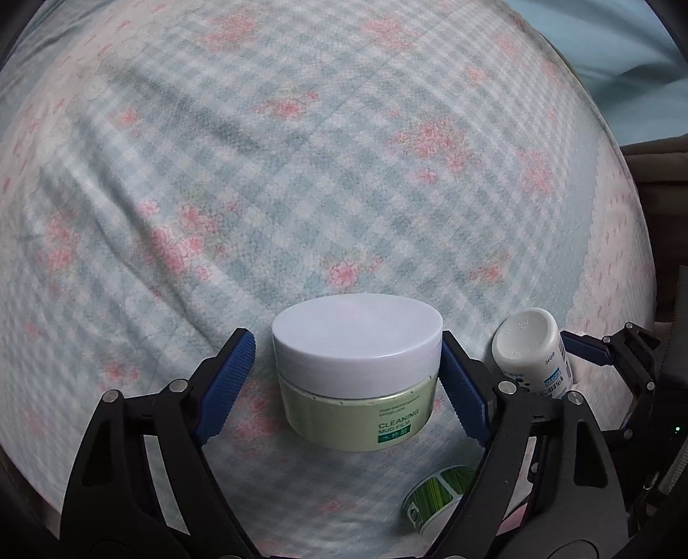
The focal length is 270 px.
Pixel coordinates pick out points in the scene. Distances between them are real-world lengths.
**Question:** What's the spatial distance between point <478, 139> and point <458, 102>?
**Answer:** Roughly 0.032 metres

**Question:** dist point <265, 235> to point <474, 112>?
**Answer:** Roughly 0.172 metres

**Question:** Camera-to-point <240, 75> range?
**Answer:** Roughly 0.122 metres

